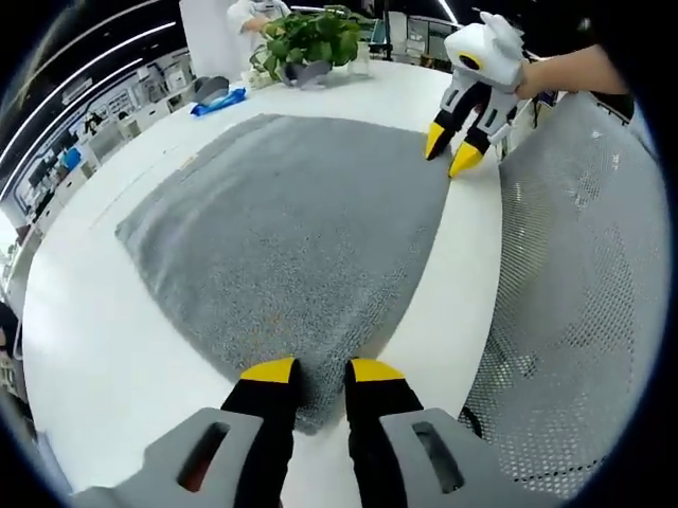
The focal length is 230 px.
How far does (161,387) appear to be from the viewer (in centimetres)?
10.6

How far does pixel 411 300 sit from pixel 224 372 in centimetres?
13.0

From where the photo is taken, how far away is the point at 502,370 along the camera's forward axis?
0.100 meters

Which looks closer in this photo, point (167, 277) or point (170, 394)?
point (170, 394)

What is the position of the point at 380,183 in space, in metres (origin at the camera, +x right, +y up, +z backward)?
(0.049, 0.073, -0.209)

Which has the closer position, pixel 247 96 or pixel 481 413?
pixel 481 413

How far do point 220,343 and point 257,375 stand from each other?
61 mm

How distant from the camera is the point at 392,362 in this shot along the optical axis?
0.118 metres

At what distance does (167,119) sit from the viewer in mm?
614

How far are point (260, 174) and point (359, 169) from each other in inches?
4.35

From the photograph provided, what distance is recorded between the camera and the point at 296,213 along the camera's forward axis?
0.191 meters

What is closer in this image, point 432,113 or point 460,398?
point 460,398

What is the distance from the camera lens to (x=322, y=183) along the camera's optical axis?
0.700ft

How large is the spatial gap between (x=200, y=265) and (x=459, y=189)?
0.261 meters

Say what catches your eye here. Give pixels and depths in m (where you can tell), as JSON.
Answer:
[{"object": "blue packet", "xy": [219, 102], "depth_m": 0.472}, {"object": "grey towel", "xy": [286, 233], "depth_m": 0.178}, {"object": "potted plant", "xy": [313, 37]}, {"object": "white table", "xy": [95, 349]}]

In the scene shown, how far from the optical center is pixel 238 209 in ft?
0.657

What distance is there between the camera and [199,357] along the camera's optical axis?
122 millimetres

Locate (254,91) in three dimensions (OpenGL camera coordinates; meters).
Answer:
(-0.256, 0.560, -0.573)
